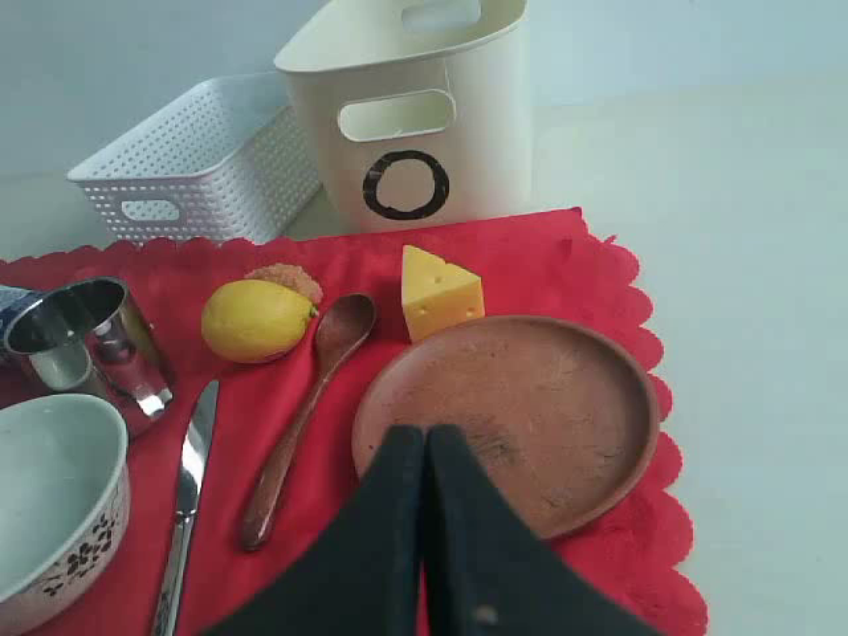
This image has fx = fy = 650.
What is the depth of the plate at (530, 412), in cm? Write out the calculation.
Actual size ≈ 14.7 cm
Edge pixels: (383, 371), (647, 462)
Size in the image = √((647 − 383)² + (462 − 371)²) = 279 px
Distance from the camera = focal length × actual size ÷ size in the image = 650 × 14.7 ÷ 279 = 34.2 cm
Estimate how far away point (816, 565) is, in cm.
25.8
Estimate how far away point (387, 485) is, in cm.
9.2
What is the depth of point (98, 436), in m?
0.337
